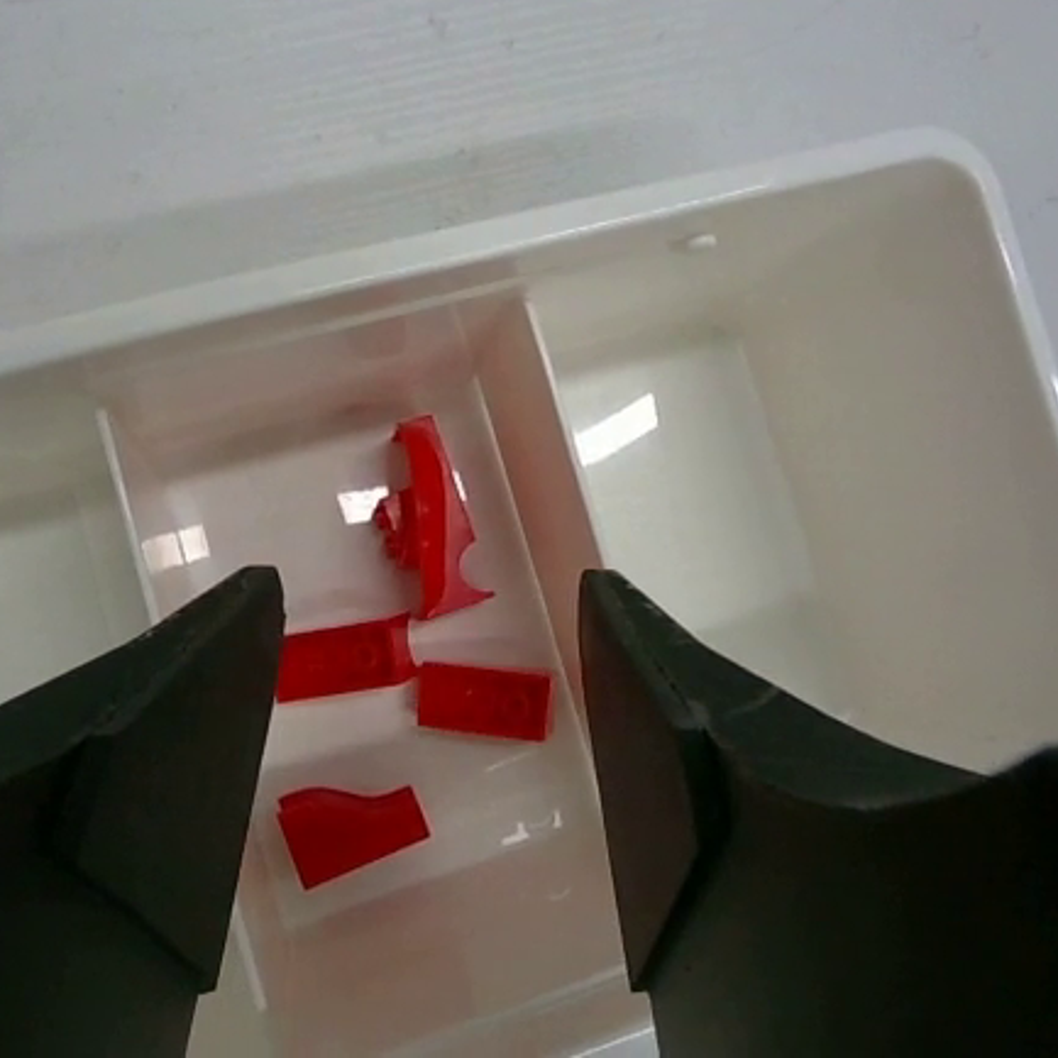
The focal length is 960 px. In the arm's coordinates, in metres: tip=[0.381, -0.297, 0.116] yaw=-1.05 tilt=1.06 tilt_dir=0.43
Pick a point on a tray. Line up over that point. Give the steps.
Tray: pixel (841, 189)
Spot straight below the gripper: (398, 609)
Offset right in the image ≈ 0.080 m
Offset up in the image ≈ 0.079 m
Image right, in the arm's axes = (cos(yaw), sin(yaw)) = (cos(-1.05), sin(-1.05)) = (0.498, -0.867)
Image up, in the arm's axes = (-sin(yaw), cos(yaw)) = (0.867, 0.498)
Move = offset right × image right + offset up × image up = 0.080 × (0.498, -0.867) + 0.079 × (0.867, 0.498) = (0.108, -0.030) m
New position = tip + move = (0.381, -0.297) + (0.108, -0.030) = (0.489, -0.327) m
Distance to move = √(0.108² + (-0.030)²) = 0.112 m
Lined up already (within 0.02 m)? 0.112 ≥ 0.02, so no
